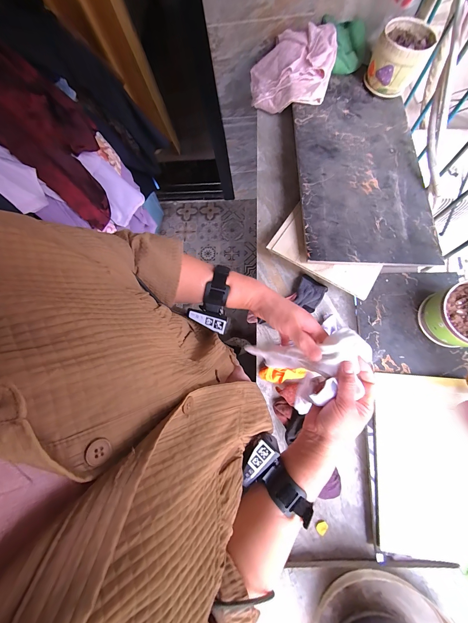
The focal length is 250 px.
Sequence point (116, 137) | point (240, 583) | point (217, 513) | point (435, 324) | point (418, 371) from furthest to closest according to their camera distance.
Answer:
point (116, 137) > point (418, 371) > point (435, 324) > point (240, 583) > point (217, 513)

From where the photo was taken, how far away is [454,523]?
481mm

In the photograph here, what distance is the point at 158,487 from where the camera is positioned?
6.68 inches

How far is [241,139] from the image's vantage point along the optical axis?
1.14 m

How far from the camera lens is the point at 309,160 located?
0.66m

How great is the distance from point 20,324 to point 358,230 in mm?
650

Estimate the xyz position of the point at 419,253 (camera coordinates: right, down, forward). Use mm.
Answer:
(449, -139, 598)

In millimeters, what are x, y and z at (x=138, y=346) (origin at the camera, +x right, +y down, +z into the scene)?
(-79, 29, 203)

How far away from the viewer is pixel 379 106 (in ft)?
2.40

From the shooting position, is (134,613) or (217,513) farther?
(217,513)

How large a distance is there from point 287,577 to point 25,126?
3.749ft

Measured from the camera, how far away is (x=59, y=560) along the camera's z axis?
4.42 inches

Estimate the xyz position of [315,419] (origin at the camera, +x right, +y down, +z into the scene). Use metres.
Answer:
(0.112, 0.149, 0.341)

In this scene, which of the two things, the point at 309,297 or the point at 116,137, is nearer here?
the point at 309,297

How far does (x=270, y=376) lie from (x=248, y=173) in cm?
116.4

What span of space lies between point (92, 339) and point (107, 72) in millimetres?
1042

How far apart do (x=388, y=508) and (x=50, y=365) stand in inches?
27.34

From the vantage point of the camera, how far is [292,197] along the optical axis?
27.71 inches

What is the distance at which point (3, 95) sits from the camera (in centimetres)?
54.4

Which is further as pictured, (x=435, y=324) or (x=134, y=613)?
(x=435, y=324)

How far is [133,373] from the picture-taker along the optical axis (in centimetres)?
18.7

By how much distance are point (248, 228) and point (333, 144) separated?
83.0 cm

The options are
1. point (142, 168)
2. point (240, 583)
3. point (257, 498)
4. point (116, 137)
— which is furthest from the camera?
point (142, 168)
